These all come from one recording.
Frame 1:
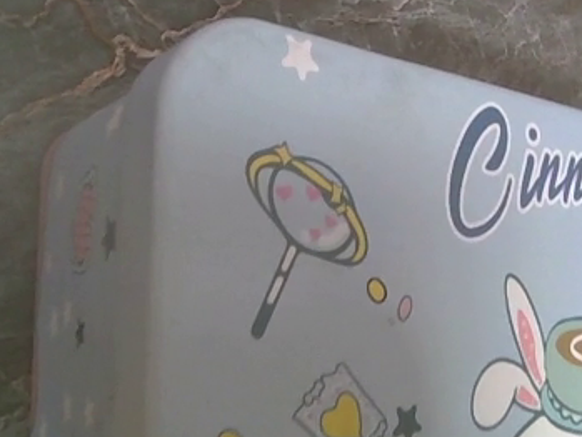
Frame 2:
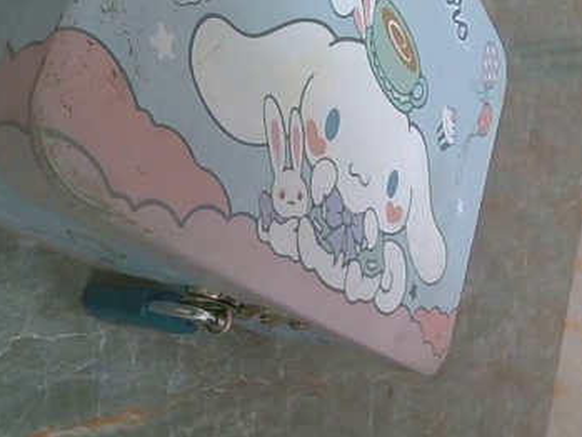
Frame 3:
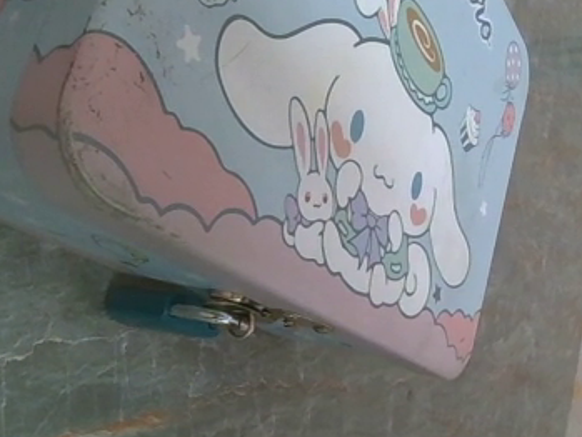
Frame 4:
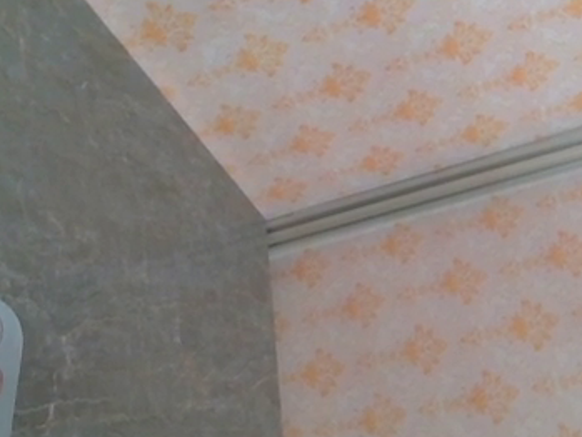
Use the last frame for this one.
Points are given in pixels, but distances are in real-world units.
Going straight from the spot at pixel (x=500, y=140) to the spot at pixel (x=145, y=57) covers 42.7 cm.
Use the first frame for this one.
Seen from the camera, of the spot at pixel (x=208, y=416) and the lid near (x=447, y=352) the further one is the lid near (x=447, y=352).
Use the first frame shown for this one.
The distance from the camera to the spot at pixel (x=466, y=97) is 10.8 cm.
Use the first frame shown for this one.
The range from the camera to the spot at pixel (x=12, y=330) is 13.9 cm.
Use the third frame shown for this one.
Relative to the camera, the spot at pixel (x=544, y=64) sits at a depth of 50.0 cm.
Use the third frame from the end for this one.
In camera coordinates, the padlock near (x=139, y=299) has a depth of 18.1 cm.
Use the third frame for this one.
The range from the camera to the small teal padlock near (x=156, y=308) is 18.1 cm.
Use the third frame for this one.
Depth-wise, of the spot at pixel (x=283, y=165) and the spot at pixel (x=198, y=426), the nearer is the spot at pixel (x=283, y=165).
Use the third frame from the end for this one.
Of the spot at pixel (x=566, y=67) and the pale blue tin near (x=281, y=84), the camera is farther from the spot at pixel (x=566, y=67).
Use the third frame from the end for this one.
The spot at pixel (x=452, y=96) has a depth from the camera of 21.6 cm.
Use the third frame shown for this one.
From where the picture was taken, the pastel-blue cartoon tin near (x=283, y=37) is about 13.6 cm away.
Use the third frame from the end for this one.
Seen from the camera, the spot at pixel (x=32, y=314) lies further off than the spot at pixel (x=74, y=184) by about 7.8 cm.
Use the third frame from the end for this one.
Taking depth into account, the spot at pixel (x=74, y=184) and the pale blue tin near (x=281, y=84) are 5.7 cm apart.
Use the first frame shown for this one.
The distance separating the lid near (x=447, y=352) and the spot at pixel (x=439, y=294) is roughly 1.0 cm.
